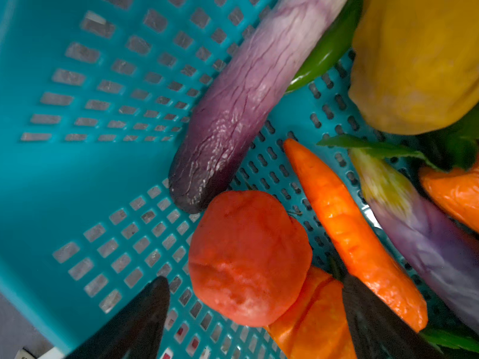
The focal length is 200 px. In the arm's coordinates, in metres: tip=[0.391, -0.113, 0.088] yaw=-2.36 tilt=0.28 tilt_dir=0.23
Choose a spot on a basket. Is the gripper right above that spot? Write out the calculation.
Basket: pixel (89, 77)
Spot straight below the gripper: (253, 287)
Offset right in the image ≈ -0.059 m
Offset up in the image ≈ 0.085 m
Image right, in the arm's axes = (cos(yaw), sin(yaw)) = (cos(-2.36), sin(-2.36)) = (-0.710, -0.704)
Image up, in the arm's axes = (-sin(yaw), cos(yaw)) = (0.704, -0.710)
Move = offset right × image right + offset up × image up = -0.059 × (-0.710, -0.704) + 0.085 × (0.704, -0.710) = (0.102, -0.019) m
Goal = tip + move = (0.391, -0.113) + (0.102, -0.019) = (0.493, -0.132) m
Distance to move = √(0.102² + (-0.019)²) = 0.104 m
Lined up (within 0.02 m)? 0.104 ≥ 0.02, so no
